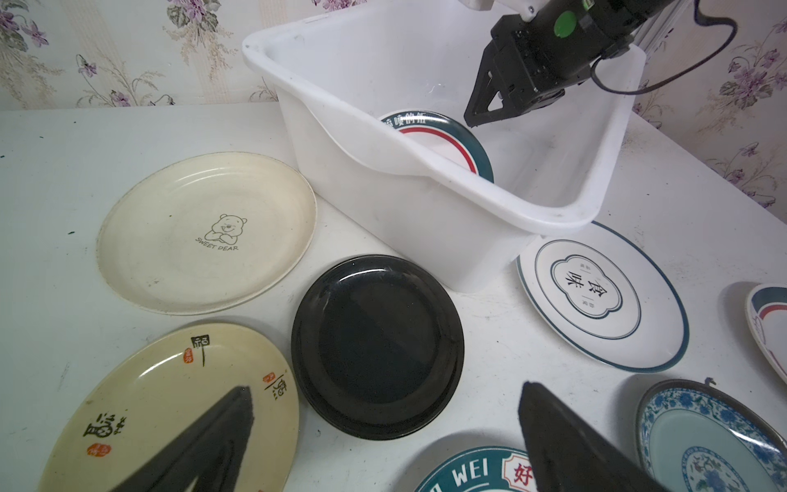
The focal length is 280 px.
lateral correction for the blue-patterned plate located at (709, 448): Right.
lateral correction for the bear-print cream plate located at (209, 231): Left.
the plastic bin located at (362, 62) lateral offset from the jaws: Left by 30 mm.
Image vertical correction to aim the fingers at the blue-patterned plate located at (709, 448): Down.
Wrist-cam up/down from the gripper's centerline toward the plastic bin: Up.
fingertip distance (the black plate located at (378, 340)): 162 mm.
